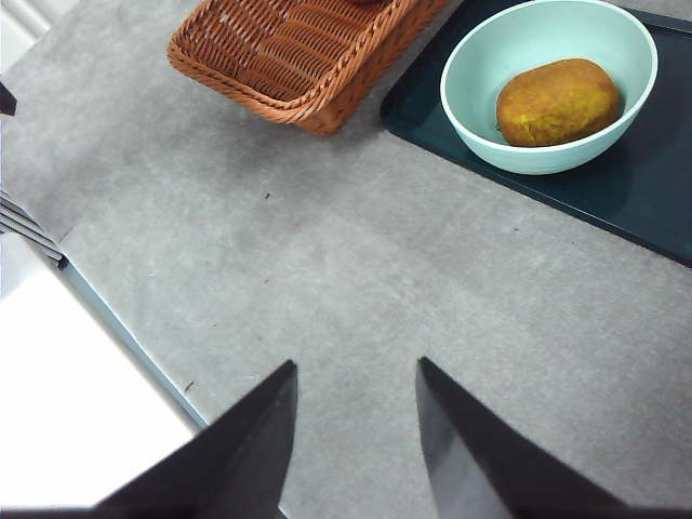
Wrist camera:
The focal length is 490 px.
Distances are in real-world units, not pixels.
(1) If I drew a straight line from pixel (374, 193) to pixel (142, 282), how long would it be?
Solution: 20.5 centimetres
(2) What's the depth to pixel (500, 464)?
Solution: 7.5 centimetres
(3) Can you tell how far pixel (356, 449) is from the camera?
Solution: 28.9 centimetres
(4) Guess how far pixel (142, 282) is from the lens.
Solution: 40.2 centimetres
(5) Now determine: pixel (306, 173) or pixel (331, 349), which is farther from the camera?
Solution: pixel (306, 173)
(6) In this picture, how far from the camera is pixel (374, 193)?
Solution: 36.5 centimetres
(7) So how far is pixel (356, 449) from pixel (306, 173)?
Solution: 21.4 centimetres
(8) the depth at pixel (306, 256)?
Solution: 36.0 centimetres
